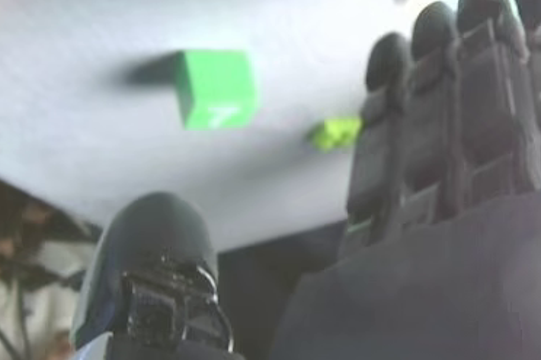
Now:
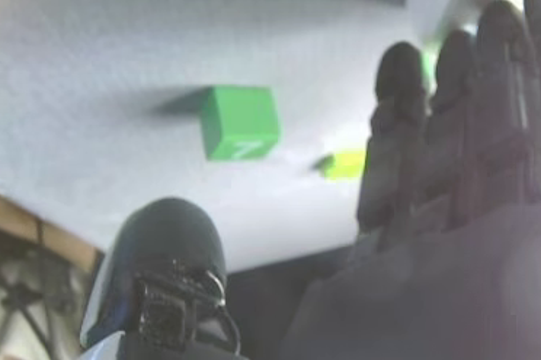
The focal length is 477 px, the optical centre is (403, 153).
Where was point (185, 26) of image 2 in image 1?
out of view
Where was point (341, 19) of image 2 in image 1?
out of view
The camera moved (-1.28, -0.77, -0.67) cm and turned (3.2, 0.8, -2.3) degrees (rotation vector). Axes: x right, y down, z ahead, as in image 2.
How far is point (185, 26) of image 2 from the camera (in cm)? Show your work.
Match in image 1: out of view, so can't triangulate
Depth ≈ 19.6 cm
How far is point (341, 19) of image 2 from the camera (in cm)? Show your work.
Match in image 1: out of view, so can't triangulate
Depth ≈ 22.3 cm
